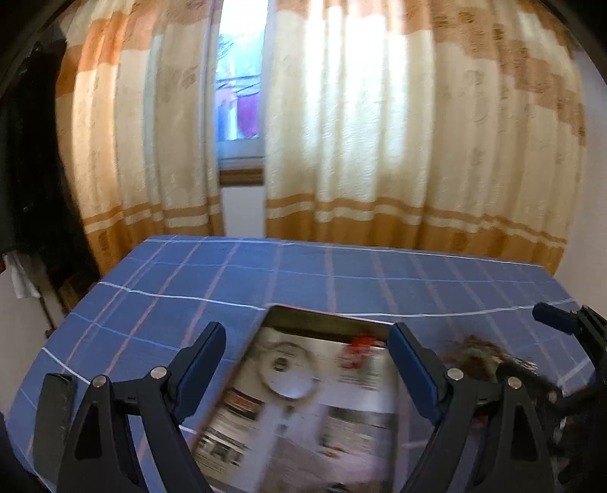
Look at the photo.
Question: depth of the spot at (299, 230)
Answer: 81.8 cm

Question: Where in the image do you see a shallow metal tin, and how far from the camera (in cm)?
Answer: (304, 398), 19.5 cm

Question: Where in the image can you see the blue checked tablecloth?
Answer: (266, 281)

